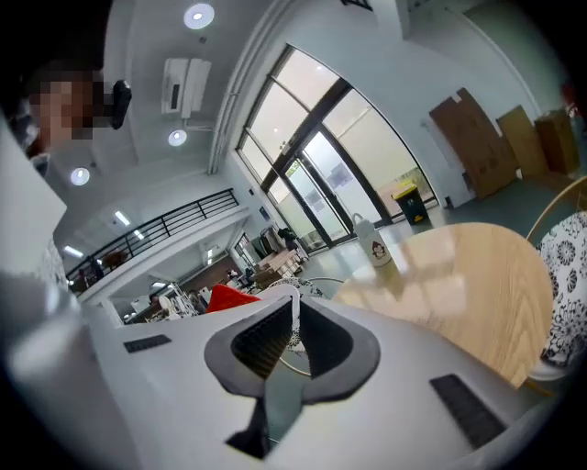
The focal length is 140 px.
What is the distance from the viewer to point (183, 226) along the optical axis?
3618 mm

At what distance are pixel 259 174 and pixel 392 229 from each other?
12.744 feet

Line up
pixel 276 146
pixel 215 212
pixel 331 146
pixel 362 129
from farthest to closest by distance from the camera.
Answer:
pixel 215 212, pixel 276 146, pixel 331 146, pixel 362 129

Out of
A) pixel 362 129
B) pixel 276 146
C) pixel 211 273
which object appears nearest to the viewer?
pixel 362 129

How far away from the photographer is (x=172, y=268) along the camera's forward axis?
3.901 meters

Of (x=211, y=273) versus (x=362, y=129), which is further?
(x=211, y=273)

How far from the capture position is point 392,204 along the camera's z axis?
7.136ft

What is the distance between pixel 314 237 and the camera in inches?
152.45

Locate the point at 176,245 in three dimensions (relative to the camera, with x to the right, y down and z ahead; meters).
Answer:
(-3.373, 0.426, 3.330)

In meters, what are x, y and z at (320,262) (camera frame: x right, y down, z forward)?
(0.649, 0.736, 3.197)

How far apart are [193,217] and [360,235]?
4.830m

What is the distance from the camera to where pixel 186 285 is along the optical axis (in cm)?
440.2

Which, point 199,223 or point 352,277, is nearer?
point 352,277

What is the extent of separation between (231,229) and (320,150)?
422.2 centimetres

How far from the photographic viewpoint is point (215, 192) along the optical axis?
4.532 m

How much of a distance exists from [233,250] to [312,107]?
5.613 meters

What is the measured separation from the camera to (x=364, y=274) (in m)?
0.481

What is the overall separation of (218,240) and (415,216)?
5.901m

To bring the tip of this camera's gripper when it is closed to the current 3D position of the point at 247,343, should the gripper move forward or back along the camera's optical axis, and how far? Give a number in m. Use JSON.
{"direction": "back", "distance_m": 0.047}

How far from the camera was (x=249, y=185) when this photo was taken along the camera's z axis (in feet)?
13.646

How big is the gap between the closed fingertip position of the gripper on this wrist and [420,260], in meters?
0.445

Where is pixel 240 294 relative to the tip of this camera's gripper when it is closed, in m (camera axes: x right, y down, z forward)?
(-0.056, 0.023, 0.046)

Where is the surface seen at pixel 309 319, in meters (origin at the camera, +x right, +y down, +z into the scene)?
(0.011, 0.060, 0.085)

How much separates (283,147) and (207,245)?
14.483ft

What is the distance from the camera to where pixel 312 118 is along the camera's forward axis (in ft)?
7.594

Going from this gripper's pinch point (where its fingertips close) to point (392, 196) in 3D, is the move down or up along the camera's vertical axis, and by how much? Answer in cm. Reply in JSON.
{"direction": "up", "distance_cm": 59.7}
